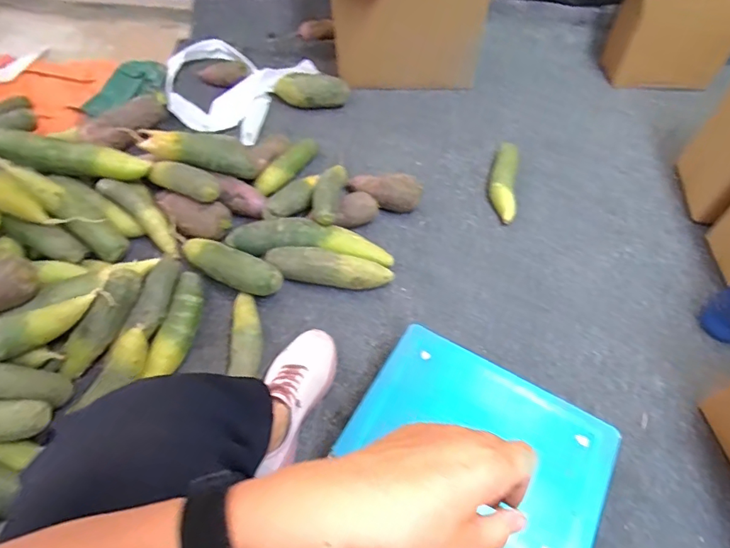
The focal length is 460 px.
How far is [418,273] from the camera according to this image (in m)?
0.86

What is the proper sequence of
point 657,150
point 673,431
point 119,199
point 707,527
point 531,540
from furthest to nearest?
point 657,150, point 119,199, point 673,431, point 707,527, point 531,540

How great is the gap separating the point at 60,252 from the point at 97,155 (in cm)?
19.4

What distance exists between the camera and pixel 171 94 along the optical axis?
109.8cm

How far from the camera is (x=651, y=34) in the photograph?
3.450 ft

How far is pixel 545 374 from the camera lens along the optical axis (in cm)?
73.9

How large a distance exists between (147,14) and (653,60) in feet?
4.90

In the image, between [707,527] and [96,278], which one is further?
[96,278]

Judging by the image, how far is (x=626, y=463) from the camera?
664 mm

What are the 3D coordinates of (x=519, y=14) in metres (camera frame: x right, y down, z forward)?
(0.420, -0.703, 1.224)

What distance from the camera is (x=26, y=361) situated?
69.8 centimetres

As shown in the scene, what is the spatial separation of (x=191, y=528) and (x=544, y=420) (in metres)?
0.53

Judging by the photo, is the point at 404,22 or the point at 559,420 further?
the point at 404,22

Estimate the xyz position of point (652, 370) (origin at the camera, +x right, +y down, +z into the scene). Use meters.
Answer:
(0.482, 0.161, 0.739)

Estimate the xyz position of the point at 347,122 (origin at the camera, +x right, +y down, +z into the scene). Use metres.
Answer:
(-0.040, -0.363, 1.115)

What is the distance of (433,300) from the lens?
2.696 feet

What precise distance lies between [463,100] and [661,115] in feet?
1.56

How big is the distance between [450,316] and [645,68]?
2.818ft

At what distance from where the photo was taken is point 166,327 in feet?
2.53

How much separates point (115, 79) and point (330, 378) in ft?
3.21

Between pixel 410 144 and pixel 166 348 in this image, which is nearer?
pixel 166 348

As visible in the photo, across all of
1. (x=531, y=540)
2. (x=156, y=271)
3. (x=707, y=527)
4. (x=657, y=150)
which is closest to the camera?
(x=531, y=540)

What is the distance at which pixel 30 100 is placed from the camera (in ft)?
3.73
